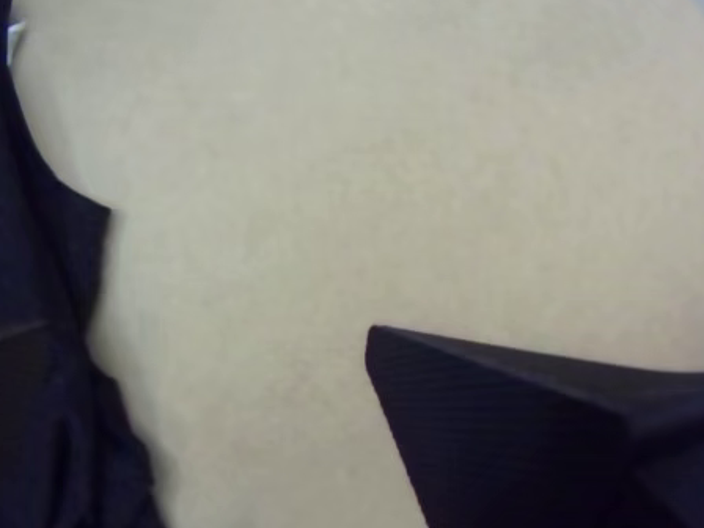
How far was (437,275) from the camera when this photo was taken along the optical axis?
9.63 inches

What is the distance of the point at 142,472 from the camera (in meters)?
0.20

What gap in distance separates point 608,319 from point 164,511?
233mm

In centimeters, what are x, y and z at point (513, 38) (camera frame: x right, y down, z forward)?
(9.3, -11.6, 26.5)

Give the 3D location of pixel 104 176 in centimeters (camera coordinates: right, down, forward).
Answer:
(-11.0, -3.9, 22.2)

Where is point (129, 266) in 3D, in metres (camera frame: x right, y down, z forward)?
(-0.096, 0.002, 0.221)

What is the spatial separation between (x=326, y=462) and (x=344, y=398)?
0.099 ft

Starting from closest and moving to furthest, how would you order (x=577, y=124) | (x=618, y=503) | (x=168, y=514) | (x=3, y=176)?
(x=618, y=503) < (x=3, y=176) < (x=168, y=514) < (x=577, y=124)

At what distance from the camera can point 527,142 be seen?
260 millimetres

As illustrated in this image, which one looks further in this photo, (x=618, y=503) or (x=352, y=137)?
(x=352, y=137)

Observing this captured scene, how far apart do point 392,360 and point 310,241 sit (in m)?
0.14

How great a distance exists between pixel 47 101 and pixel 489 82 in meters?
0.22

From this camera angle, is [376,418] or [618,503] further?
[376,418]

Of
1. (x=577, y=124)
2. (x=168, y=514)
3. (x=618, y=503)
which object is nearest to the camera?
(x=618, y=503)

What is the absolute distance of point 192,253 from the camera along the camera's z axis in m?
0.23

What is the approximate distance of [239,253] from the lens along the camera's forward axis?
230 millimetres

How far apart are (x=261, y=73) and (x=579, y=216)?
174 millimetres

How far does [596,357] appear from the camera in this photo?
0.26 m

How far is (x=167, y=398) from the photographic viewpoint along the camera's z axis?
219mm

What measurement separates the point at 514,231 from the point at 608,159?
0.08 meters

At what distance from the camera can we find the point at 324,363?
0.23 meters

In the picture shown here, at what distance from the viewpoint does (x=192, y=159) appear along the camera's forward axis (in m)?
0.23
